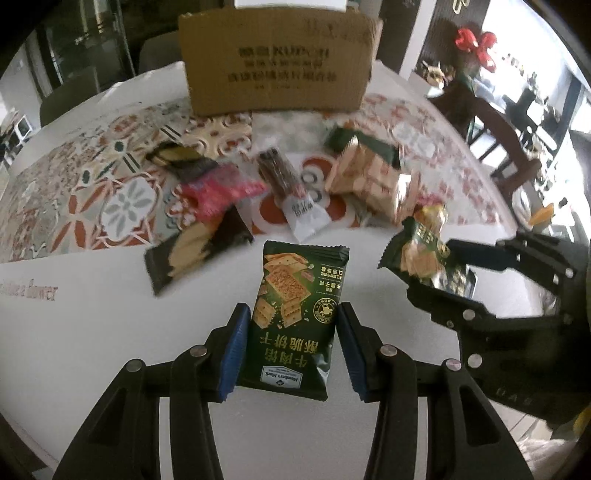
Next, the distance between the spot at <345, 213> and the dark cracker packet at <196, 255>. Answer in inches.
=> 5.1 inches
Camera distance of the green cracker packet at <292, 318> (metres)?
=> 0.114 metres
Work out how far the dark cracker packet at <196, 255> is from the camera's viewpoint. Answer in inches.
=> 6.1 inches
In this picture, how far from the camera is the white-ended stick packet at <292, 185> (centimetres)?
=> 18.3 centimetres
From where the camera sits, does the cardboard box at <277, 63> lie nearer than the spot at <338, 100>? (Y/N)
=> Y
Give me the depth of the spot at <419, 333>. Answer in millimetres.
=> 150 millimetres
